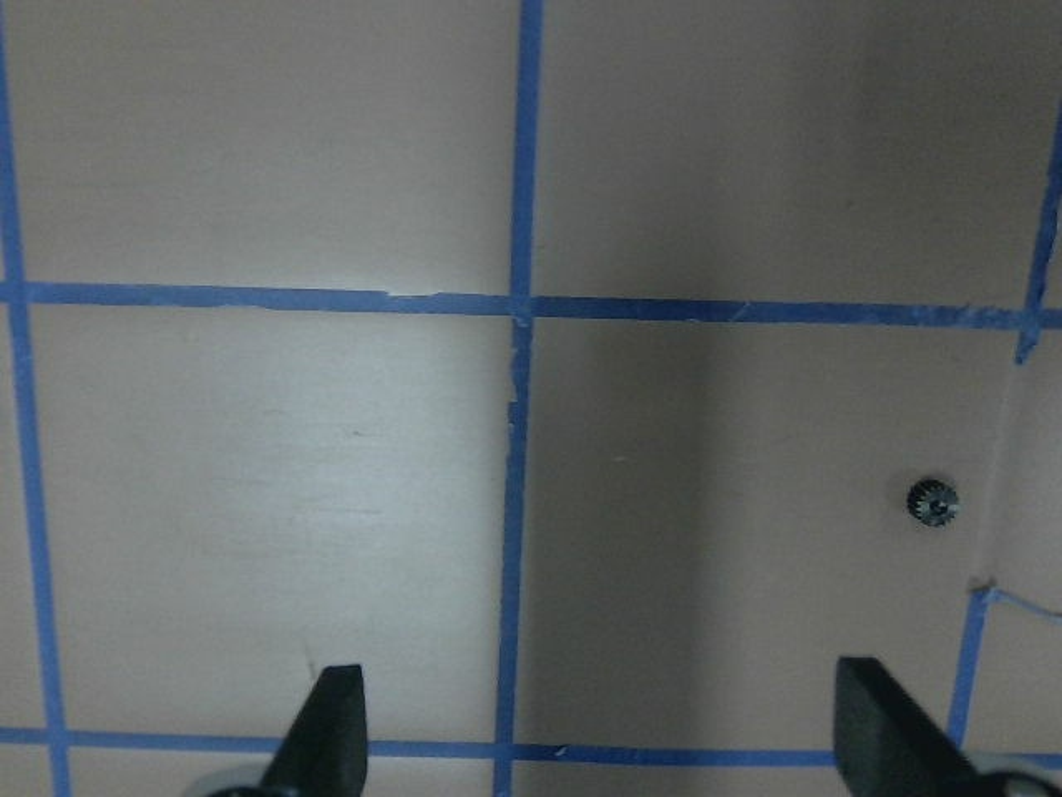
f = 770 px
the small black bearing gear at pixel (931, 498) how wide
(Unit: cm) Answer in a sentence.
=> I'd put it at 2.5cm.
